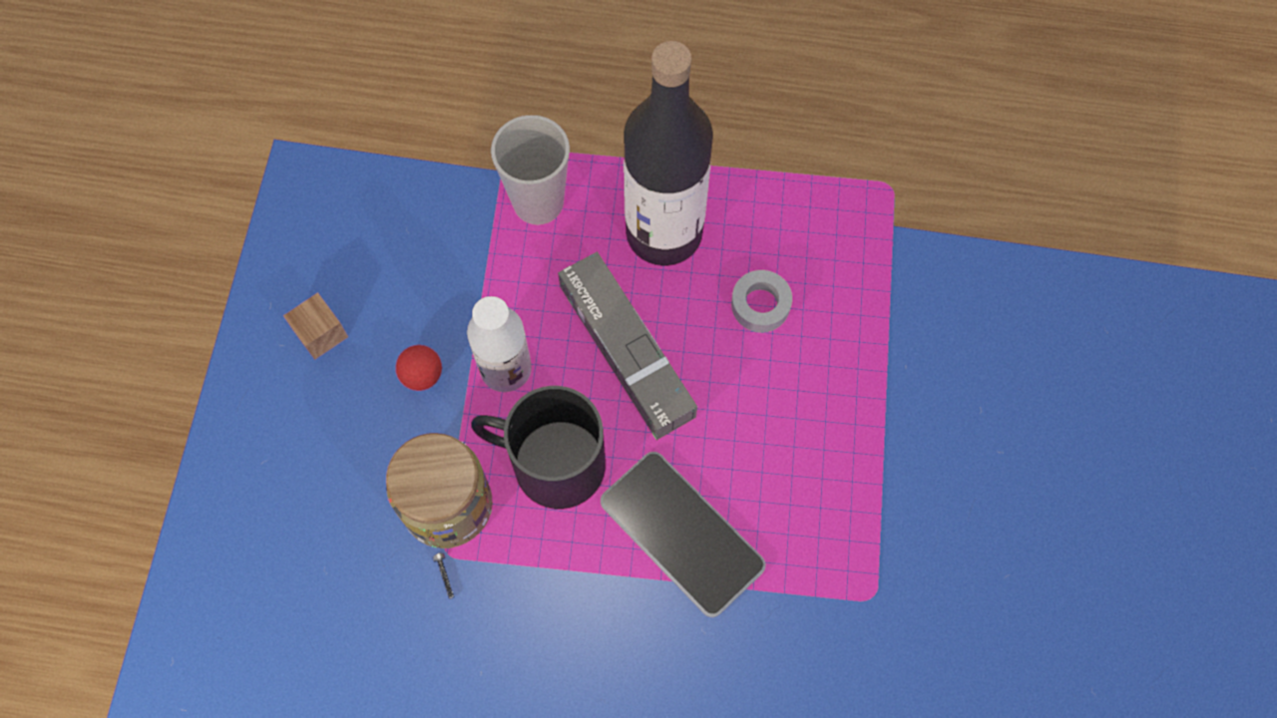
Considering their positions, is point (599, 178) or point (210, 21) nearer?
point (599, 178)

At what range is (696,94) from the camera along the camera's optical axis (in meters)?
2.113

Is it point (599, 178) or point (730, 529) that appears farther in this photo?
point (599, 178)

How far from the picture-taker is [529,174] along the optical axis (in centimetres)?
128.8

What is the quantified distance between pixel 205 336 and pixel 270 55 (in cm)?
49.5

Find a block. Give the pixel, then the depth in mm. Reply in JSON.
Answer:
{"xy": [315, 326], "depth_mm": 1212}

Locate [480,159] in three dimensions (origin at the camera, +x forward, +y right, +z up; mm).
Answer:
(2072, -250, 316)

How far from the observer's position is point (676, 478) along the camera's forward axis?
1.190 metres

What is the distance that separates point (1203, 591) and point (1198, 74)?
1.239m

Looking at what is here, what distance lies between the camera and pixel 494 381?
1202 mm

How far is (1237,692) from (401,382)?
2.579 feet

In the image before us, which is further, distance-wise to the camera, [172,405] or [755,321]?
[172,405]

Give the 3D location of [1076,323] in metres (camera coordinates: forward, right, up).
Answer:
(1.254, 0.419, 0.034)

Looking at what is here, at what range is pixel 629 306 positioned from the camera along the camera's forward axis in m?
1.219

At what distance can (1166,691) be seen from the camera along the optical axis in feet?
3.723

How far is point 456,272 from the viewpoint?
1.273m

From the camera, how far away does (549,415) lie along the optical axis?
1.189 meters

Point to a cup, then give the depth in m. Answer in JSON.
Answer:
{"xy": [530, 161], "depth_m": 1.270}

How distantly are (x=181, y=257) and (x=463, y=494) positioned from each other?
3.637 feet
